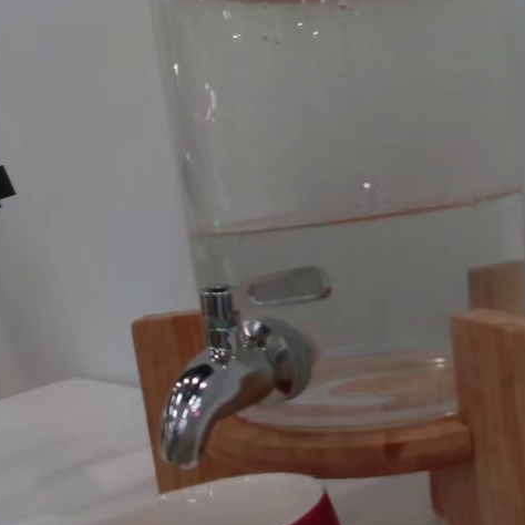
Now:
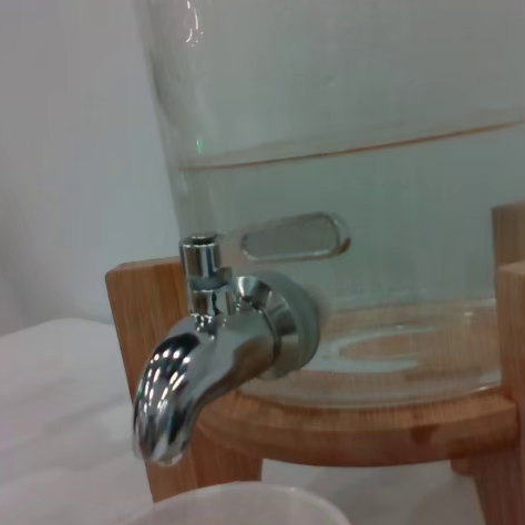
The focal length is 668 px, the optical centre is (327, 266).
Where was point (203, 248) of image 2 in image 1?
[219, 295]
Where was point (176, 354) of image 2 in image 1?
[195, 381]
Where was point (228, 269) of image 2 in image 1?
[238, 312]
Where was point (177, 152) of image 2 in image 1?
[198, 222]
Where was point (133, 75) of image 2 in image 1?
[152, 157]
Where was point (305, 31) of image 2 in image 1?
[301, 131]
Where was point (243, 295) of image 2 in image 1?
[249, 335]
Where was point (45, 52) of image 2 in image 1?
[73, 135]
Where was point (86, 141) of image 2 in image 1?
[107, 214]
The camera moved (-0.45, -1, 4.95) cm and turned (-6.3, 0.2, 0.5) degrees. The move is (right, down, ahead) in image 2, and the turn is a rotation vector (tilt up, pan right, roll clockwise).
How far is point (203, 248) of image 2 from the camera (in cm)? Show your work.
Same point in image 1: (219, 295)
Lens distortion: small
Corrected for the turn = (219, 295) rotated by (6.3, -0.2, -0.5) degrees = (216, 222)
Parallax in y = 222 - 248 = -26 px
Pixels from centre = 222 - 266 = -44 px
Depth = (focal length * move down - pixels from centre * move ahead) / parallax = (668 * (-1) - (-44) * 4.95) / (-26) = (-668 - (-217.8)) / (-26) = -450.2 / (-26) = 17.3 cm
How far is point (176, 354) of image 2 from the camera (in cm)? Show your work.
Same point in image 1: (195, 381)
Lens distortion: small
Corrected for the turn = (195, 381) rotated by (6.3, -0.2, -0.5) degrees = (195, 308)
Parallax in y = 308 - 354 = -46 px
Pixels from centre = 308 - 266 = 42 px
Depth = (focal length * move down - pixels from centre * move ahead) / parallax = (668 * (-1) - 42 * 4.95) / (-46) = (-668 - 207.9) / (-46) = -875.9 / (-46) = 19.0 cm
